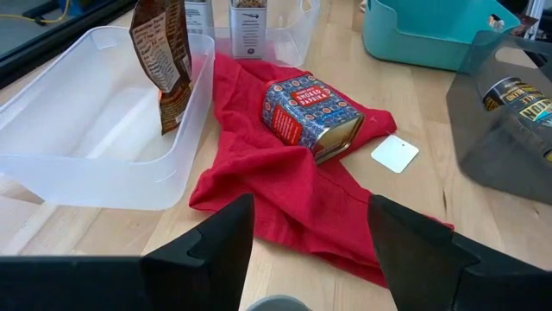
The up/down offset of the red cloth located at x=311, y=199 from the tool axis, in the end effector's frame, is 4.1 centimeters down.
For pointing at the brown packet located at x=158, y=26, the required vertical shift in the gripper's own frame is up.
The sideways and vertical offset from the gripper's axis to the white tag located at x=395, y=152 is 11.5 centimeters to the right and 4.1 centimeters down.
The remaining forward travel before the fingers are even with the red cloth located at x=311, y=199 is 8.3 centimeters.
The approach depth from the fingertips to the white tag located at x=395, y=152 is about 18.7 centimeters.
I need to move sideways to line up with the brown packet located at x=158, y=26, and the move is 11.0 centimeters to the left.
